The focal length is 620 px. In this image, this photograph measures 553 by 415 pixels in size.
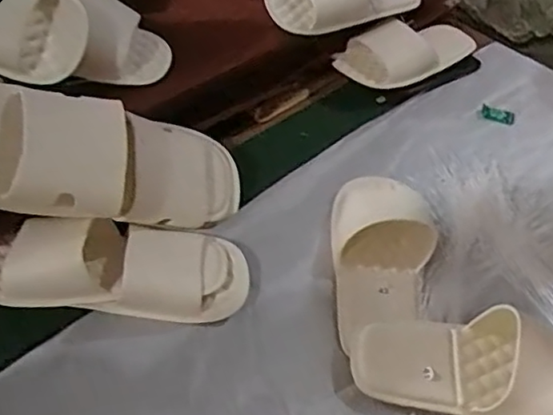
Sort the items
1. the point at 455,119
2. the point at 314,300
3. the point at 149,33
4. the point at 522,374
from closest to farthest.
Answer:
the point at 522,374 → the point at 314,300 → the point at 149,33 → the point at 455,119

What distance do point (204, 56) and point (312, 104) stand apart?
15.3 centimetres

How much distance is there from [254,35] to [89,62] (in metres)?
0.237

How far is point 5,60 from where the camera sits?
590mm

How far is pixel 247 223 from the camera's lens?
0.672m

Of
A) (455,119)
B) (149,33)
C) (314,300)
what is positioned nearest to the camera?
(314,300)

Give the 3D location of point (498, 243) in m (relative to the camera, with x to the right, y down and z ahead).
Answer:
(0.232, 0.038, 0.653)

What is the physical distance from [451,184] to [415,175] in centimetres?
5.3

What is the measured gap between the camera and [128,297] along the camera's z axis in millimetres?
583

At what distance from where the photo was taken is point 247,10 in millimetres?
812

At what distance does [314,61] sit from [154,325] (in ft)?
1.360

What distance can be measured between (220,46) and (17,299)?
40.5cm

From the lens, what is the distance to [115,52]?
666 mm

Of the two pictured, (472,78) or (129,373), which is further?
(472,78)

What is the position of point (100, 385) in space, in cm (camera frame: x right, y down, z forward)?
(-15.5, 15.7, 54.4)

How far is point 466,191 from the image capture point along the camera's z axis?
692 mm

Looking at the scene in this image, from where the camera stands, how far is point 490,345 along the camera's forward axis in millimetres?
580

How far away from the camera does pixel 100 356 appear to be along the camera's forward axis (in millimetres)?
566

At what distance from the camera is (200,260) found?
23.62 inches

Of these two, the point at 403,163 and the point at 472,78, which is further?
the point at 472,78

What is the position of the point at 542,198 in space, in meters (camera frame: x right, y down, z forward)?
(0.308, -0.011, 0.727)

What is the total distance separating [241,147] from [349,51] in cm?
20.4

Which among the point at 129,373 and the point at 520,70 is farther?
the point at 520,70
